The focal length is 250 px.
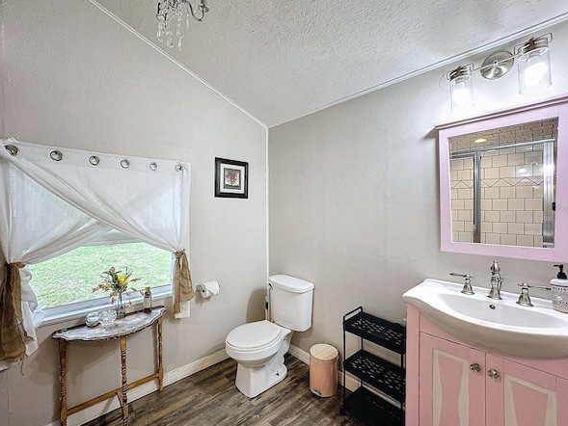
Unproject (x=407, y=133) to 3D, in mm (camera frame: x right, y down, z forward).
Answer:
(843, -544, 1725)

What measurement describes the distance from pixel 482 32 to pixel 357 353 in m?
2.18

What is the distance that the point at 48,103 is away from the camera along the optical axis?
1594mm

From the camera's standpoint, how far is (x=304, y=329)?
224 cm

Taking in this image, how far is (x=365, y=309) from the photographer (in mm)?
1974

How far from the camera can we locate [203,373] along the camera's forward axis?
7.39 ft

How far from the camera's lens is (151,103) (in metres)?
1.99

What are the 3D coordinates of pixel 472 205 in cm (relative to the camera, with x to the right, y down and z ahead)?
(111, -4, 150)

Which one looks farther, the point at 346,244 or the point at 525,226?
the point at 346,244

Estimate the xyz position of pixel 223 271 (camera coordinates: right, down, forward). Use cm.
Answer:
(-58, 55, 243)

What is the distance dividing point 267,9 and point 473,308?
2073 millimetres

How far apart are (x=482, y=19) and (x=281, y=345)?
249 centimetres

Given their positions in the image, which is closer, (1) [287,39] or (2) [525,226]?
(2) [525,226]

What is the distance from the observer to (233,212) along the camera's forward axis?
2.50 m

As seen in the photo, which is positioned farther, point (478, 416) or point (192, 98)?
point (192, 98)

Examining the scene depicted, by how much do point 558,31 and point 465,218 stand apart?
100cm

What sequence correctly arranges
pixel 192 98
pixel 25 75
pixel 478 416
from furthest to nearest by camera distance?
pixel 192 98 > pixel 25 75 > pixel 478 416

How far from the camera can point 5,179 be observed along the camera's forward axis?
143cm

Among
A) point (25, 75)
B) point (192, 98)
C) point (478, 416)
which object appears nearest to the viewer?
point (478, 416)

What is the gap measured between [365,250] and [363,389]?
1.05 m

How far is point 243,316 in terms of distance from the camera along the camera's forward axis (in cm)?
260

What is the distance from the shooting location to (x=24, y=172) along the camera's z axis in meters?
1.47

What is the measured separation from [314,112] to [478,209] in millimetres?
1482
